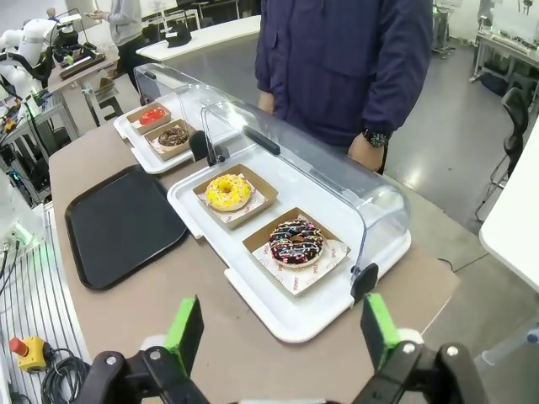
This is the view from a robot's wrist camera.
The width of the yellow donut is 9 cm.
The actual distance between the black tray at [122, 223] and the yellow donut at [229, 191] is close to 26 cm.
